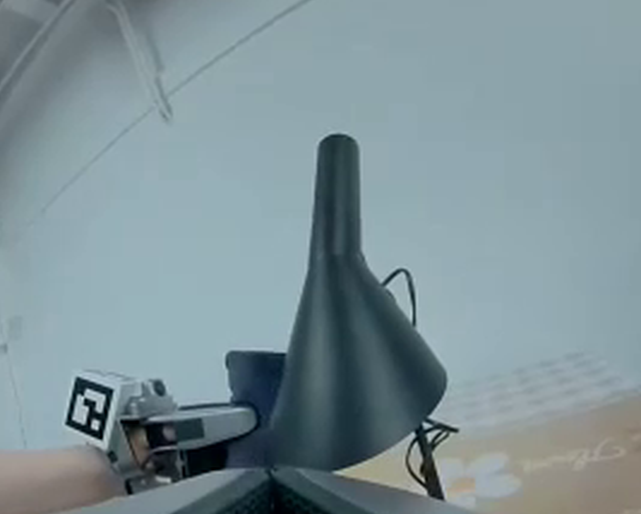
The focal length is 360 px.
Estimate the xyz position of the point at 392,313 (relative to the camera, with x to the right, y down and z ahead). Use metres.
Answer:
(0.056, 0.043, 0.276)

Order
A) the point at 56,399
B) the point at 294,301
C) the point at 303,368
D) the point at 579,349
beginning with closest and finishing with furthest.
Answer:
the point at 303,368, the point at 579,349, the point at 294,301, the point at 56,399

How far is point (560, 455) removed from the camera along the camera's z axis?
0.49 metres

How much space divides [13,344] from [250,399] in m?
2.57

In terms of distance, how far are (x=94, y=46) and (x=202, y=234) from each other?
1292mm

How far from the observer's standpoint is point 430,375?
246 millimetres

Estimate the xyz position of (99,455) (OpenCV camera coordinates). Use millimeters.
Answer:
(-224, 203, 297)

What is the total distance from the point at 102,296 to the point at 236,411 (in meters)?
1.63

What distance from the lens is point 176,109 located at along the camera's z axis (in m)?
1.43

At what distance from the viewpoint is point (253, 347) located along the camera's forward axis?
1288 mm

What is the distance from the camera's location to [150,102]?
4.803 ft

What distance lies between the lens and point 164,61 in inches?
57.53

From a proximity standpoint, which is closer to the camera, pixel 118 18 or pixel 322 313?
pixel 322 313

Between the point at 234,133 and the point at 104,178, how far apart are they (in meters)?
0.77

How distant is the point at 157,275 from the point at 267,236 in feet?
1.86

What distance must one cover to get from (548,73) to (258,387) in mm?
1195

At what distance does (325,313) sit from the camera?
26.9cm

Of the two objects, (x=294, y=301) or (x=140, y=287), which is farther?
(x=140, y=287)

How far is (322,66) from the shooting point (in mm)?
1205

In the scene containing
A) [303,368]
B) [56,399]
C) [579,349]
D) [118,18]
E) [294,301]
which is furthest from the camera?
[56,399]

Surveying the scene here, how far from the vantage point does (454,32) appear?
105.6 cm

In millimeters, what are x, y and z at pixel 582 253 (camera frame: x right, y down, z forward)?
(736, -21, 927)

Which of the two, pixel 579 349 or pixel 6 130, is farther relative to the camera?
pixel 6 130
